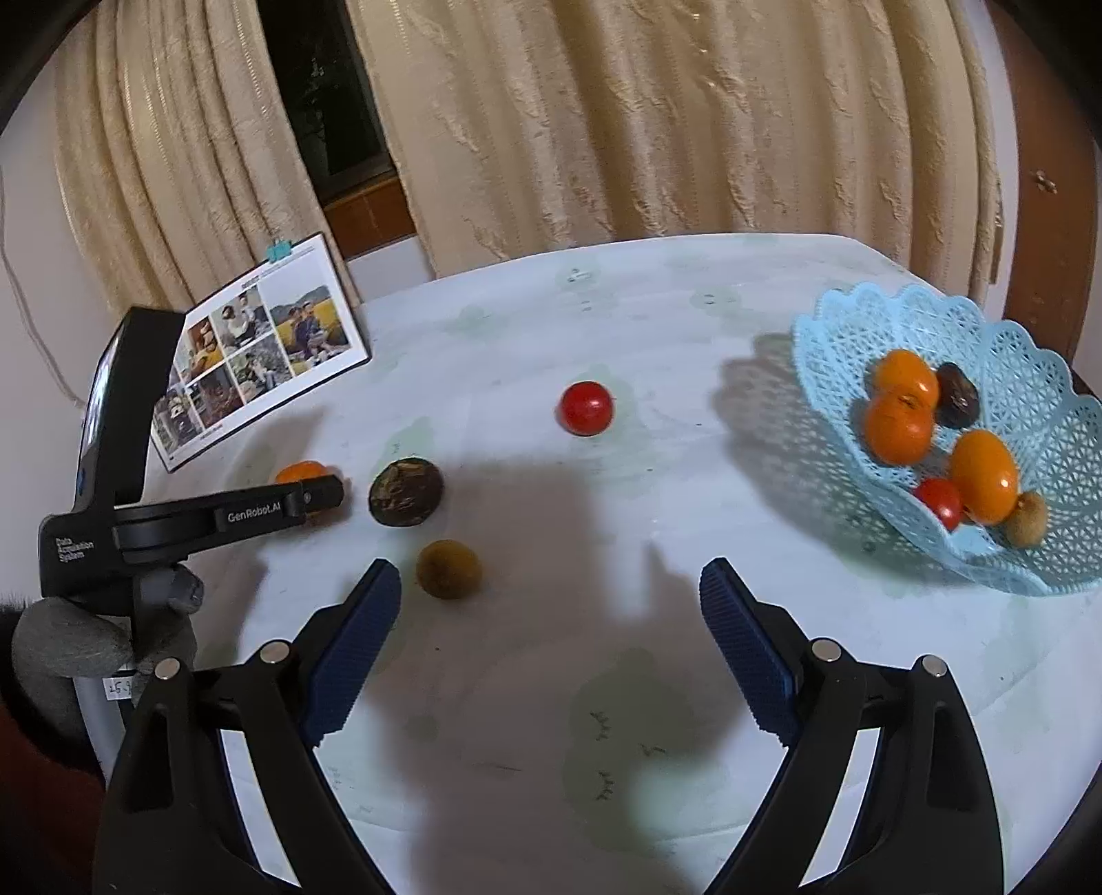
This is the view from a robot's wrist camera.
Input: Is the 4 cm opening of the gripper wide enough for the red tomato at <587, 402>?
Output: Yes
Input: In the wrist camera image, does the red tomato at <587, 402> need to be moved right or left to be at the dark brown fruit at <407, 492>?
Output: Left
